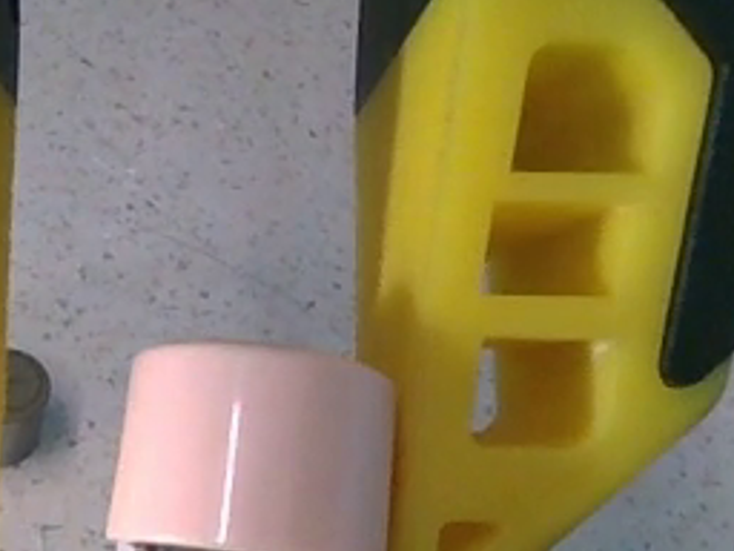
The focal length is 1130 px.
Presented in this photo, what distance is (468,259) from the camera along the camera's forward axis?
8.9 cm

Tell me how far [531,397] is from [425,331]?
18 millimetres

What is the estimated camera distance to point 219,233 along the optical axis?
42.0cm

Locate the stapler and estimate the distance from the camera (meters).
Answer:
(248, 454), 0.080 meters

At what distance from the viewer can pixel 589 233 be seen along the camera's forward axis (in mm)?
95

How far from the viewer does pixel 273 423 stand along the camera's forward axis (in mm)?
81

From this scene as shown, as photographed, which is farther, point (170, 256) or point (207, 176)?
point (207, 176)

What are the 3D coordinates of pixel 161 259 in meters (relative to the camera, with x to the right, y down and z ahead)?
(-0.075, -0.006, 0.402)

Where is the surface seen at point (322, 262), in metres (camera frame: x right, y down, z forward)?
(-0.018, -0.005, 0.431)

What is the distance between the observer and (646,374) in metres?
0.094

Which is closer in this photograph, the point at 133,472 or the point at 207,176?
the point at 133,472

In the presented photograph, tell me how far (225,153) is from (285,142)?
0.095 ft

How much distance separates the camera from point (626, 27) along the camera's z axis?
3.37 inches

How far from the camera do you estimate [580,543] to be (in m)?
0.395

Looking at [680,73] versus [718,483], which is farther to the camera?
[718,483]

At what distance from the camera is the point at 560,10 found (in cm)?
8.5

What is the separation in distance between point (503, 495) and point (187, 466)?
0.094 feet

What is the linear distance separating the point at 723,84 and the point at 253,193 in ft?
1.179
